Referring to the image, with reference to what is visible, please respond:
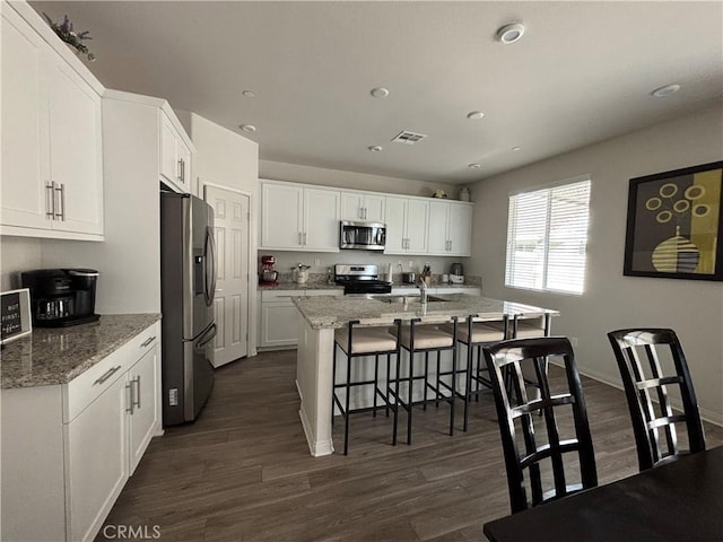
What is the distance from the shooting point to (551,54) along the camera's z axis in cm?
199

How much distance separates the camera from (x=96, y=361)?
130 cm

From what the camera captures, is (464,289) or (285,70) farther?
(464,289)

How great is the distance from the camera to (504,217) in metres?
4.85

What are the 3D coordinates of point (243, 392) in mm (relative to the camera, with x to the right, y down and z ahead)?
(-1134, 1167, 2932)

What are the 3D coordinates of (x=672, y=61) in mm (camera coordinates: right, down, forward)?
(2072, -1395, 2031)

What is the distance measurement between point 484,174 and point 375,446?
442cm

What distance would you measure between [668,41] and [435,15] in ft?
4.77

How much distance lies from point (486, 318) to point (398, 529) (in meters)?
1.48

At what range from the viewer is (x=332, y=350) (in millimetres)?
2078

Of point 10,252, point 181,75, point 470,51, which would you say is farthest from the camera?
point 181,75

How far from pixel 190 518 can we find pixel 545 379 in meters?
1.80

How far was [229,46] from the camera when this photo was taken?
79.2 inches

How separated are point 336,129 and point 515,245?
317 cm

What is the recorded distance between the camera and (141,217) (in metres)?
2.05

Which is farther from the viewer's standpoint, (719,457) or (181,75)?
(181,75)

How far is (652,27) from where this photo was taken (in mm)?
1741

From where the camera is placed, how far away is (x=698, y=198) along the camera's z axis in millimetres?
2680

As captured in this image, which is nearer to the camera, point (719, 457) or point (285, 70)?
point (719, 457)

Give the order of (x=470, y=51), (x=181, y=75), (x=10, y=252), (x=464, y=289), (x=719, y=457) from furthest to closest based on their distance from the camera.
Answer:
(x=464, y=289)
(x=181, y=75)
(x=470, y=51)
(x=10, y=252)
(x=719, y=457)

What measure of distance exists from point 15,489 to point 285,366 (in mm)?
2559

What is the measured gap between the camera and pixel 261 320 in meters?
4.07

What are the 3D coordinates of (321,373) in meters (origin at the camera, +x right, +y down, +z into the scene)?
(-0.27, 0.69, 2.06)
